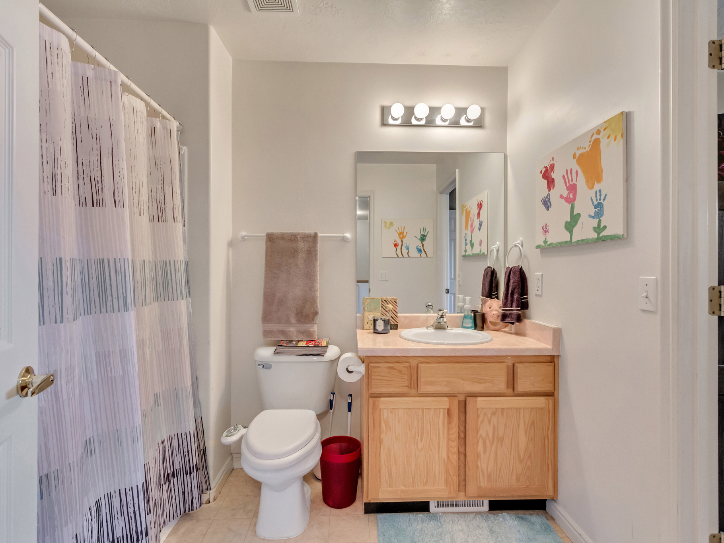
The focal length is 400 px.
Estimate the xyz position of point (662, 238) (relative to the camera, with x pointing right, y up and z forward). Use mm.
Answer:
(892, 97, 1170)

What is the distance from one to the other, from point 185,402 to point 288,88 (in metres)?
1.77

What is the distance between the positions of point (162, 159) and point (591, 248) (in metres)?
1.77

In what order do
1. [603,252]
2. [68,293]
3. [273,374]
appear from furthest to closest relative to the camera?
[273,374], [603,252], [68,293]

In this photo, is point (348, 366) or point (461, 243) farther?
point (461, 243)

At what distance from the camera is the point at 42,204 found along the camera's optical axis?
106 centimetres

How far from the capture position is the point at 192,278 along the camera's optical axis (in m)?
1.99

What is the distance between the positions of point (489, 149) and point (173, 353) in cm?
201

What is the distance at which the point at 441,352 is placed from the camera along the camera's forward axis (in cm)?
180

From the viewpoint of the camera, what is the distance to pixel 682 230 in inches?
44.5

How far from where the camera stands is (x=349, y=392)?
2.36 m

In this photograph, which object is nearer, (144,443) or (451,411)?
(144,443)

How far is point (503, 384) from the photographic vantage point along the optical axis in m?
1.81

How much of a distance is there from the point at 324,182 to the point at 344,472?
1554mm

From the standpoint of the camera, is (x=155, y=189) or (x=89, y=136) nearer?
(x=89, y=136)

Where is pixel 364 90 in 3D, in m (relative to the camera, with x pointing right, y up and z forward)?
(0.02, 1.06, 2.34)

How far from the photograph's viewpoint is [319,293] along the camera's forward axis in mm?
2348

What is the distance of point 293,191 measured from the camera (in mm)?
2344

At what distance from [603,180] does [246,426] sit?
7.16 ft

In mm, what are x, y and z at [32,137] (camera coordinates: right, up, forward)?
(-660, 269, 810)

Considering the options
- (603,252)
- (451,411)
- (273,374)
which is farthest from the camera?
(273,374)

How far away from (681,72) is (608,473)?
53.4 inches

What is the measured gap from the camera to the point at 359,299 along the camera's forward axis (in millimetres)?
2362
